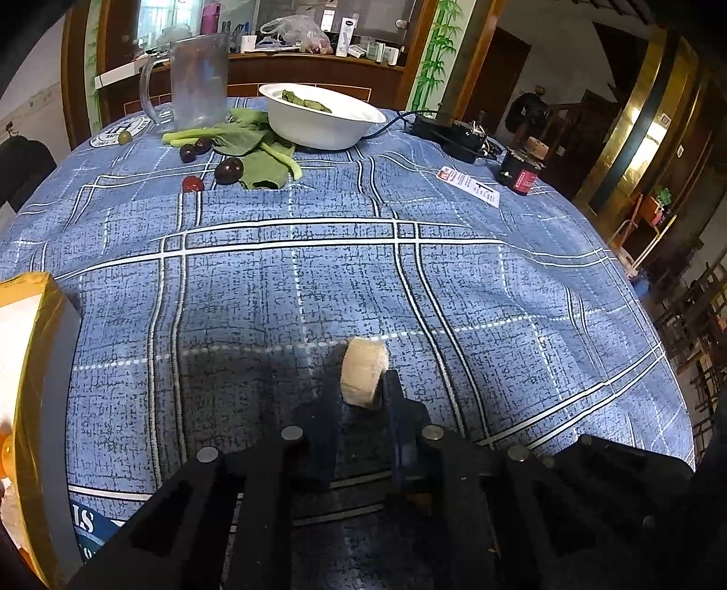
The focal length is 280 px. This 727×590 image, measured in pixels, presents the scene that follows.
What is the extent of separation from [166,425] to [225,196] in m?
0.166

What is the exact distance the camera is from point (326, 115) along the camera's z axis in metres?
0.216

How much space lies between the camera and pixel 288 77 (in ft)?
2.211

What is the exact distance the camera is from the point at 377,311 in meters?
0.158

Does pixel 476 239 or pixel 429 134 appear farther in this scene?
pixel 429 134

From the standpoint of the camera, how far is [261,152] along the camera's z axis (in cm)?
24.8

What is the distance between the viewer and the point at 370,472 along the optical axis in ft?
0.350

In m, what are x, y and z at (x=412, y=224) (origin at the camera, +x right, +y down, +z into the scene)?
(0.036, -0.058, 0.191)

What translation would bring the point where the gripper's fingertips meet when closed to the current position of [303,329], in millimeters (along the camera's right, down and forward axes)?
(-30, -23, 11)

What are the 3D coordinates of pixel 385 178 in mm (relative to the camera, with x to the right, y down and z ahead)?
(23, -127, 258)

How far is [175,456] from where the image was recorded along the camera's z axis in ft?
0.292

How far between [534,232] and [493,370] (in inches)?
8.64

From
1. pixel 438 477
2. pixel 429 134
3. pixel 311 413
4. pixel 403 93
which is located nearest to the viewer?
pixel 438 477

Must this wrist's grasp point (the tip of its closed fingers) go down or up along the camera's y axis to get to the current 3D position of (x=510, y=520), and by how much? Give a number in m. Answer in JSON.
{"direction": "down", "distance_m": 0.018}

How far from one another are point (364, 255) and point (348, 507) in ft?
0.484

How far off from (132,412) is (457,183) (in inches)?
14.46

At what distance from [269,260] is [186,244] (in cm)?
5.9

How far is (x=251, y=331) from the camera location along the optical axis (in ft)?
0.438

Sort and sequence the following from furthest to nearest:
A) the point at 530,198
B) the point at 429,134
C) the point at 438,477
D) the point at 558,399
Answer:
the point at 429,134 > the point at 530,198 > the point at 558,399 > the point at 438,477

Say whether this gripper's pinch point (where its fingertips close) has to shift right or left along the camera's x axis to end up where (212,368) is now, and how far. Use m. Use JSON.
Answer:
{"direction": "left", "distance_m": 0.071}

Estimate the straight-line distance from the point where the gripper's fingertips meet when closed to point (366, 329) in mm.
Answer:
30

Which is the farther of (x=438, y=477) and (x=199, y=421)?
(x=199, y=421)

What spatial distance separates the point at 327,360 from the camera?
136 millimetres

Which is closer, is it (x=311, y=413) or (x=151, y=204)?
(x=311, y=413)

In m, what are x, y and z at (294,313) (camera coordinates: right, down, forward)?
(-0.036, 0.004, 0.146)

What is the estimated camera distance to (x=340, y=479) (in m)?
0.103

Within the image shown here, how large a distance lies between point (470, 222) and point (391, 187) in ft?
0.268
